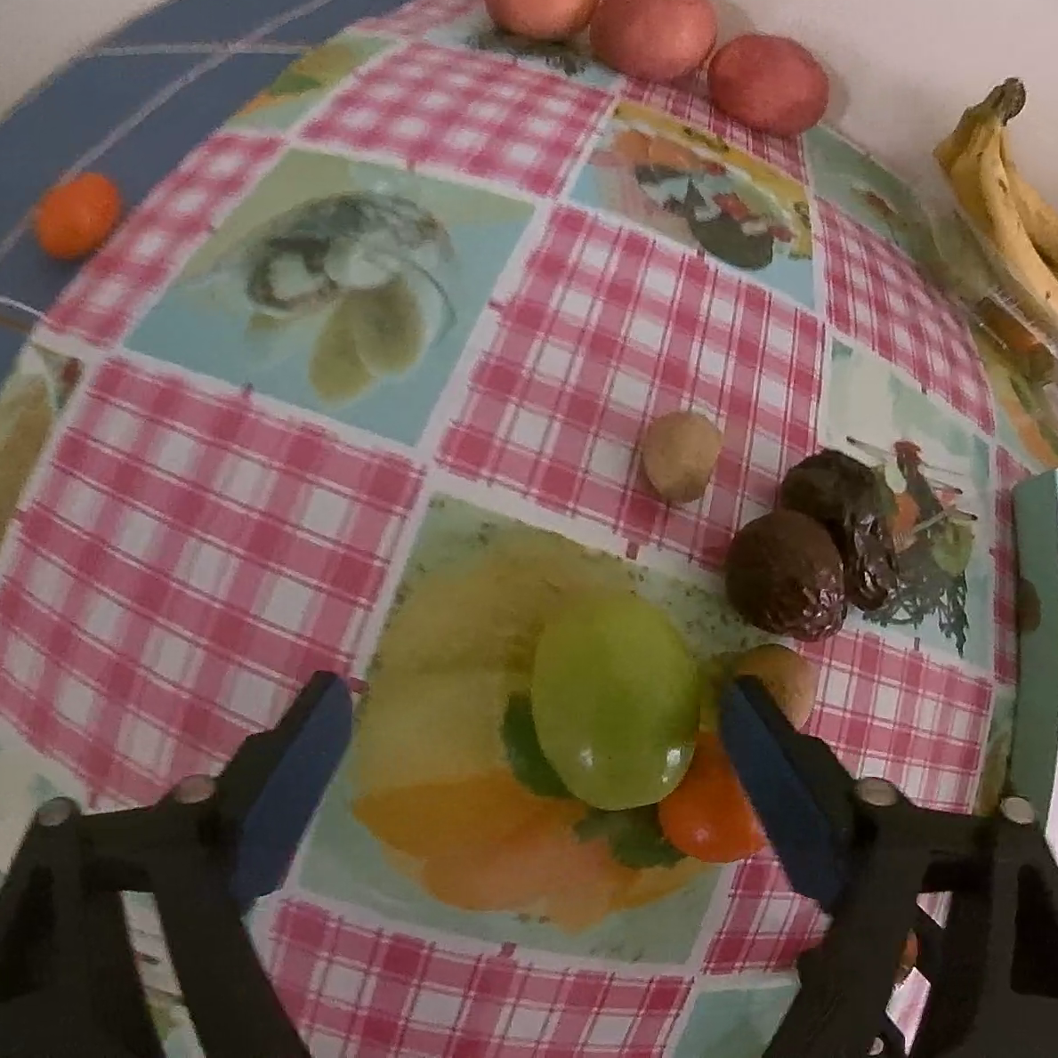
Operator: Real-world size check: the green fruit at x=614, y=674 or the small tan fruit at x=679, y=441, which is smaller?
Robot: The small tan fruit
Operator: If the robot picked up the green fruit at x=614, y=674 and carried it over to the small tan fruit at x=679, y=441, would it move up or down in the image?
Robot: Up
